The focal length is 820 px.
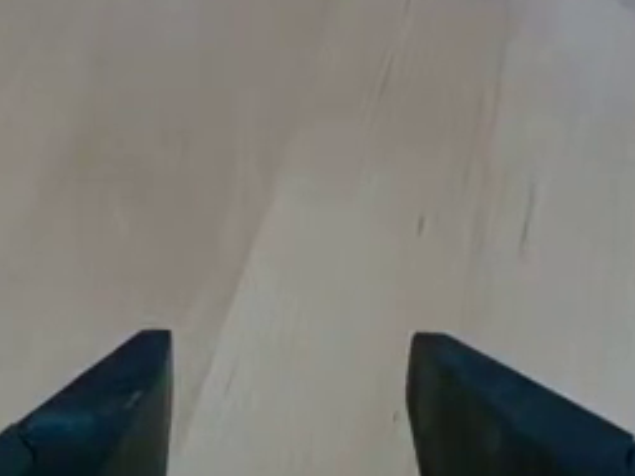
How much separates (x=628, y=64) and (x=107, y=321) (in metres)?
0.16

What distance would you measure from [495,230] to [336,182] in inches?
1.45

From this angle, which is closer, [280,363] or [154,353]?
[154,353]

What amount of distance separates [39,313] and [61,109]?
0.05 metres

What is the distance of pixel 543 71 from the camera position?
221 millimetres

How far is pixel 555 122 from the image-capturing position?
212 millimetres

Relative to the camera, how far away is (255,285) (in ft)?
0.54

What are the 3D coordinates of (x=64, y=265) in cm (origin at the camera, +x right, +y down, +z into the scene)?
(-5.0, 0.5, 15.6)

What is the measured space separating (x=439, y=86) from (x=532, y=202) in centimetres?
3.7

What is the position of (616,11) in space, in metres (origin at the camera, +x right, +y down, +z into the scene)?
(0.083, -0.064, 0.242)

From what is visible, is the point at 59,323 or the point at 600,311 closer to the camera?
the point at 59,323

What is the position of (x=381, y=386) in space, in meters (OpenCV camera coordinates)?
(0.012, 0.029, 0.160)

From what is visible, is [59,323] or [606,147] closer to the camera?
[59,323]

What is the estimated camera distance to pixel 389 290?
0.566ft

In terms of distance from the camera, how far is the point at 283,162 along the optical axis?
0.18 meters

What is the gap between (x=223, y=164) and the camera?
0.586ft

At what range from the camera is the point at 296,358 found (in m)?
0.16

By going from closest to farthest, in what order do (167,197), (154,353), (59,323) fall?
(154,353) < (59,323) < (167,197)

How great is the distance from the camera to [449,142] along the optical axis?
199mm

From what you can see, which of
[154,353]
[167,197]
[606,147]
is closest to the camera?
[154,353]

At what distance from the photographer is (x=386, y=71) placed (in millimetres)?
207

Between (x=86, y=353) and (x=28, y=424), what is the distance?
0.08 meters

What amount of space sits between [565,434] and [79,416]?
0.148 feet
